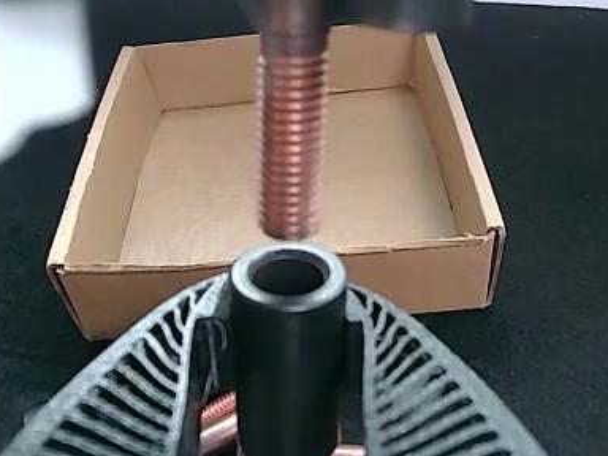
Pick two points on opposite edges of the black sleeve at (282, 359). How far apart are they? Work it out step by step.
Actual size ≈ 2.0 cm
Edges: (231, 359), (345, 359)
Apparent size = 345 - 231 = 114 px
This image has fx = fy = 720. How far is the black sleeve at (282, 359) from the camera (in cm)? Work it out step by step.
Depth = focal length * actual size / apparent size = 720 * 2.0 / 114 = 12.6 cm
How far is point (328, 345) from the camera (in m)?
0.121
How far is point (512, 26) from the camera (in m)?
0.425
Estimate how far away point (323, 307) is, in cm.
11.6
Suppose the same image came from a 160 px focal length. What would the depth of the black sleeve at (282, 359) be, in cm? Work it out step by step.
Depth = focal length * actual size / apparent size = 160 * 2.0 / 114 = 2.8 cm
